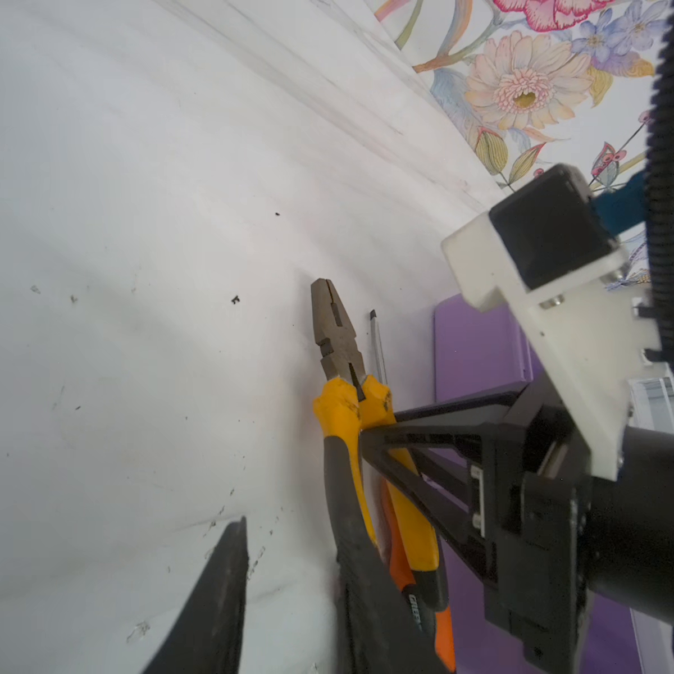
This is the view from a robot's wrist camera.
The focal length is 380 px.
[request] How far ahead of your fingertips is the pliers seen at x=351, y=408, counting only the way the gripper faces?
[reply] The pliers seen at x=351, y=408: 3.6 inches.
[request] Is the pointing axis of your fingers within 1 inch of the pliers seen at x=351, y=408? True or false?
[reply] false
